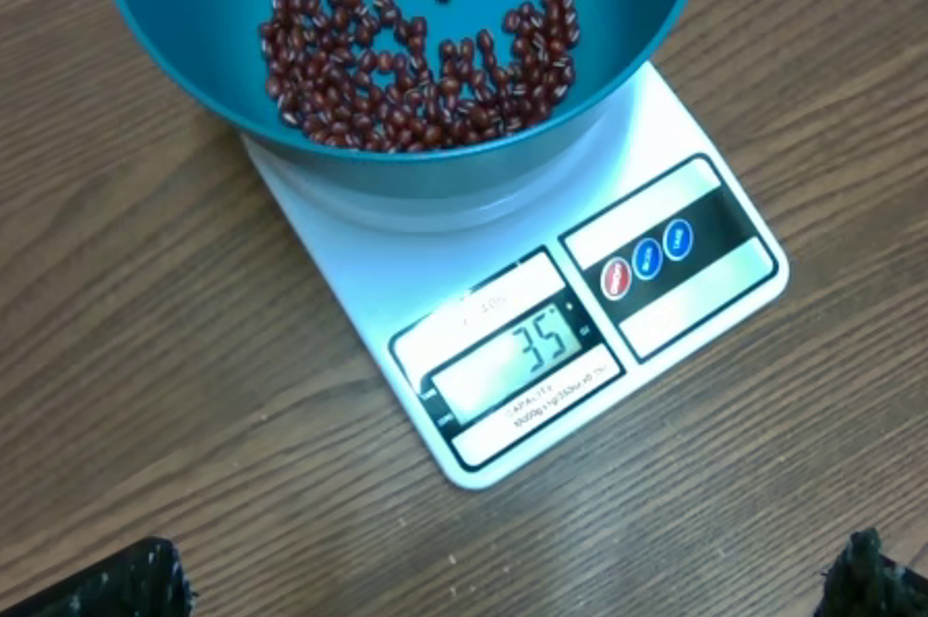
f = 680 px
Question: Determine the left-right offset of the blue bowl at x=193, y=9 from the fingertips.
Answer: 10.0 centimetres to the left.

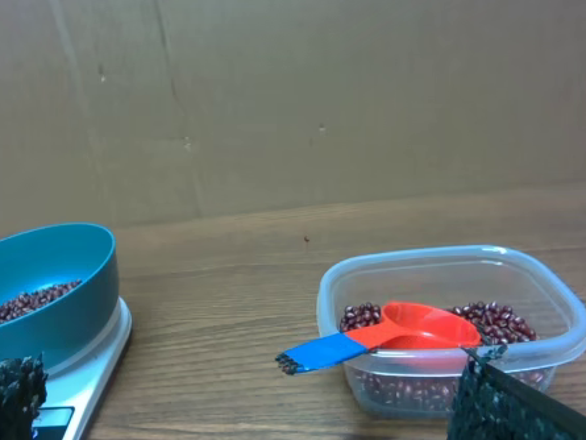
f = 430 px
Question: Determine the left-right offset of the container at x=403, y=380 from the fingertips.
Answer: 9.0 centimetres to the right.

